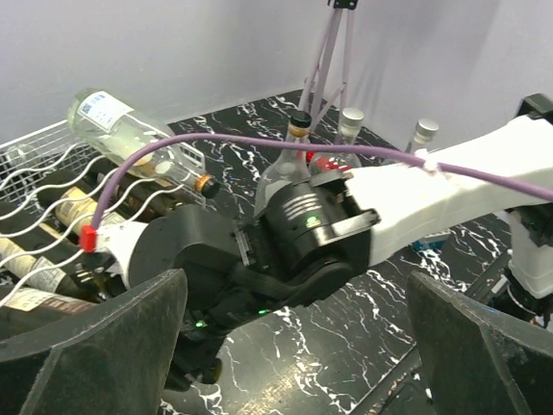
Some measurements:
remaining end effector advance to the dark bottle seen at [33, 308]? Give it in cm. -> 12
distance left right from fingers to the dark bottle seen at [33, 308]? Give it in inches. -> left by 11
